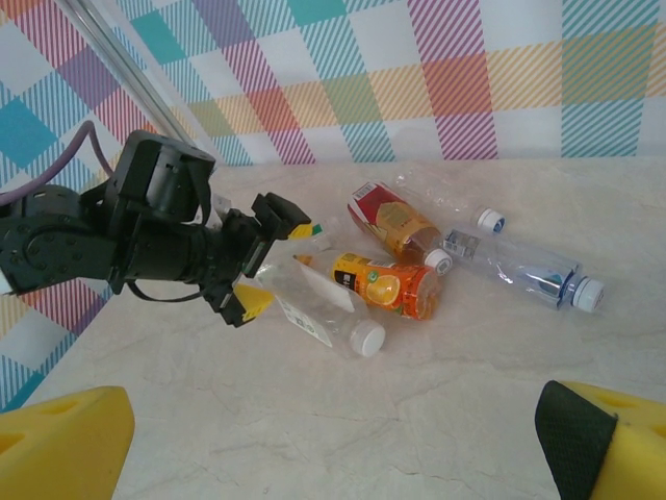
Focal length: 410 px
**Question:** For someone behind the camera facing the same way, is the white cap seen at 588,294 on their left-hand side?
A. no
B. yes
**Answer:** A.

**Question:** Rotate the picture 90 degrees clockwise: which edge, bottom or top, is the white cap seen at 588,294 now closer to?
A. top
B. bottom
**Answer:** B.

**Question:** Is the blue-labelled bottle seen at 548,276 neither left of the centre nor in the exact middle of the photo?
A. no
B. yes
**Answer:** B.

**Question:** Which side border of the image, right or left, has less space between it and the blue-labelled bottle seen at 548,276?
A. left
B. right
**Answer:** B.

